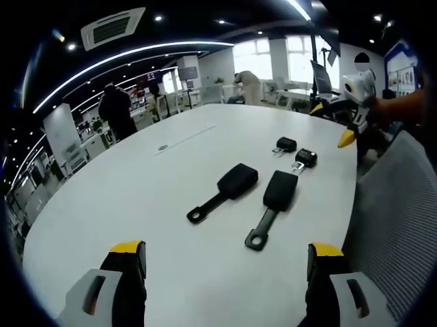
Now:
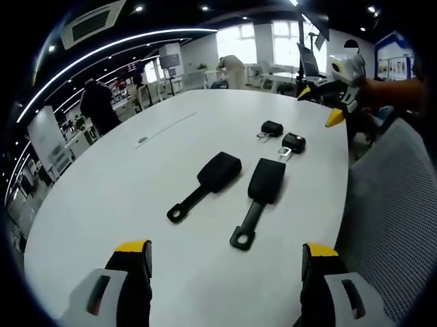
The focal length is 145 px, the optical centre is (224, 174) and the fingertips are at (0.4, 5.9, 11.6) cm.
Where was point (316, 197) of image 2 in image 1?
[325, 207]
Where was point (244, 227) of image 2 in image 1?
[258, 230]
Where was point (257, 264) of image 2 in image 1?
[269, 265]
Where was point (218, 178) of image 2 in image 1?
[236, 186]
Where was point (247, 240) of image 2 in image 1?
[261, 242]
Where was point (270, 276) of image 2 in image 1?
[280, 276]
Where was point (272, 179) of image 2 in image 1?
[285, 190]
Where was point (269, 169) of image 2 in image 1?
[283, 180]
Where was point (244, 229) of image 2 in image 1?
[258, 232]
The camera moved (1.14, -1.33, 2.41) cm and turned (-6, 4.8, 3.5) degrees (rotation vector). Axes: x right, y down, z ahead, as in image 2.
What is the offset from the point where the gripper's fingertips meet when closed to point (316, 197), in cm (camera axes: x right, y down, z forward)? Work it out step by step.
In image 1: (325, 207)
Lens distortion: too large to triangulate
Estimated depth ~ 21.7 cm
Right of the camera ~ 16.2 cm
Down from the camera ~ 4.0 cm
Offset = (right, down, depth) - fingertips = (16.2, 4.0, 21.7) - (0.4, 5.9, 11.6) = (15.8, -1.9, 10.1) cm
Between the fingers? no
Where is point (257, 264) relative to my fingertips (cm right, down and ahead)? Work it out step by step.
In image 1: (269, 265)
Lens distortion: large, but it mostly cancels out here
Corrected for the turn = (269, 265) rotated by (6, -4.8, -3.5) degrees = (258, 241)
Shift in y = 241 - 264 = -23 px
Pixels from centre = 241 - 174 = 67 px
Depth = (focal length * move down - pixels from centre * move ahead) / shift = (145 * (-1.33) - 67 * 2.41) / (-23) = (-192.85 - 161.47) / (-23) = -354.32 / (-23) = 15.4 cm
Right of the camera ~ 4.2 cm
Down from the camera ~ 11.4 cm
Offset = (right, down, depth) - fingertips = (4.2, 11.4, 15.4) - (0.4, 5.9, 11.6) = (3.8, 5.5, 3.8) cm
Between the fingers? no
